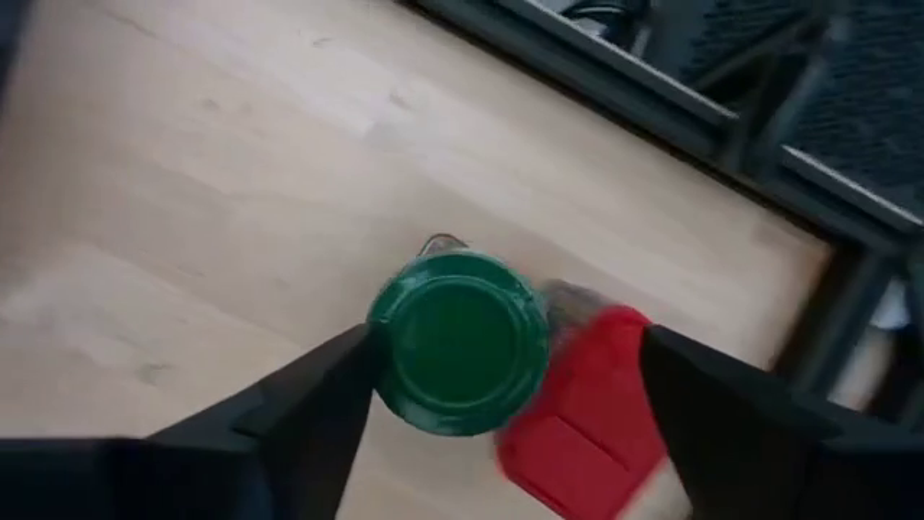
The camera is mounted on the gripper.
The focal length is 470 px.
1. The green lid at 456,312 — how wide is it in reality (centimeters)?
~4 cm
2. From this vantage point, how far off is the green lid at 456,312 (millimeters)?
~105 mm
